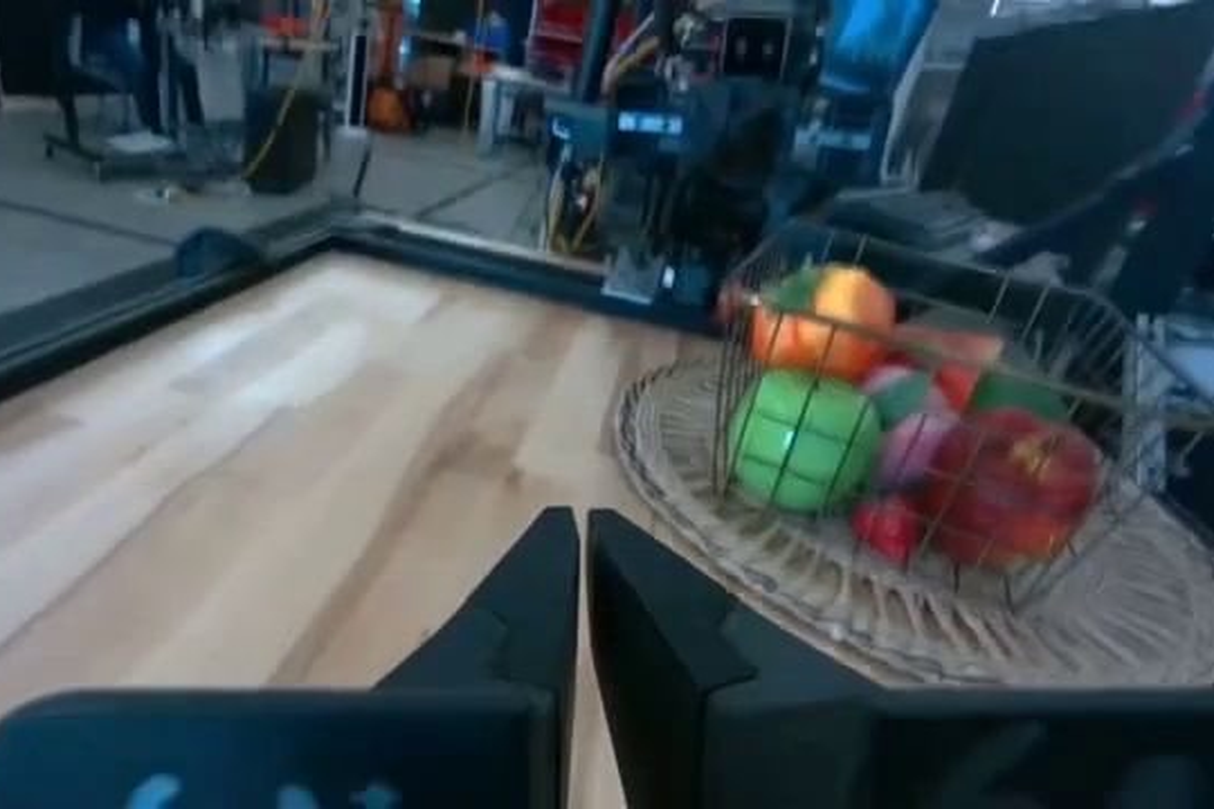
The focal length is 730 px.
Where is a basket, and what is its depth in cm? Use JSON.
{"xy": [943, 437], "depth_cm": 36.1}
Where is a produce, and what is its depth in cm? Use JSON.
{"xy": [803, 425], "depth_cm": 37.8}
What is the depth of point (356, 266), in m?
0.648
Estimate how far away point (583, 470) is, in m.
0.411
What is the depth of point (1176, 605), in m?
0.376
